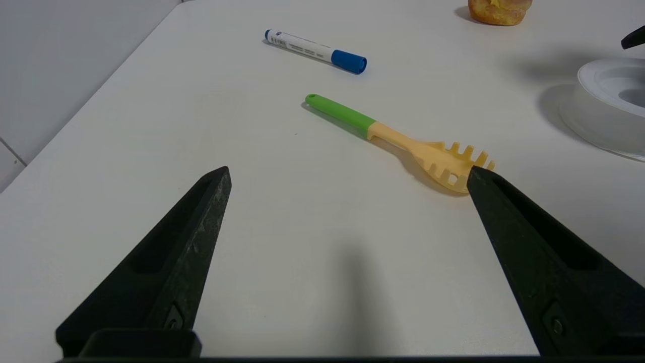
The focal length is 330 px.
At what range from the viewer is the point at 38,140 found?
351 mm

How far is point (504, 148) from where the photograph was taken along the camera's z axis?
12.53 inches

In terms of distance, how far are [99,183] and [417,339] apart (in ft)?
1.011

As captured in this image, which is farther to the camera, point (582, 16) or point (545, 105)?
point (582, 16)

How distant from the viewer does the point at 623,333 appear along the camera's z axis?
71mm

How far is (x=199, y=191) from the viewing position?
13.3cm

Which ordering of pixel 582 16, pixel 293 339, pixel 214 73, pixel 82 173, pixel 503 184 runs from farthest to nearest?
1. pixel 582 16
2. pixel 214 73
3. pixel 82 173
4. pixel 293 339
5. pixel 503 184

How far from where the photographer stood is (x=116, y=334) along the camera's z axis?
0.240ft

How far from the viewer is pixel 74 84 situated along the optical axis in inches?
15.66

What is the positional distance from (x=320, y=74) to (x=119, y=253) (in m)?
0.308

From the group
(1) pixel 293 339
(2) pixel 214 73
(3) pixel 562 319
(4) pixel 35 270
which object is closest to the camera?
(3) pixel 562 319

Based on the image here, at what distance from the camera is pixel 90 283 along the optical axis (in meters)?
0.240

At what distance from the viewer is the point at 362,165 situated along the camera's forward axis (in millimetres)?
310

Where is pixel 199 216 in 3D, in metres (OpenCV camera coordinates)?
(-0.043, 0.014, 0.118)

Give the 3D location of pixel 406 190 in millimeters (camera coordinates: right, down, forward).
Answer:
(77, 10, 286)

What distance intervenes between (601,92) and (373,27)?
1.077 ft

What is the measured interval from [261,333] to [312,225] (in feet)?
0.292

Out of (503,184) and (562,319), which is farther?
(503,184)

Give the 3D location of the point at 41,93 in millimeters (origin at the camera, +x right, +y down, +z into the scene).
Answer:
(-306, -95, 355)

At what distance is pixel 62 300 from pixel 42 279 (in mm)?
30

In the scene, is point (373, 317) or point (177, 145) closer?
point (373, 317)

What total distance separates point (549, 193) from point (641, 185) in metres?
0.079

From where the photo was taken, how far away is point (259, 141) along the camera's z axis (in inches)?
13.48
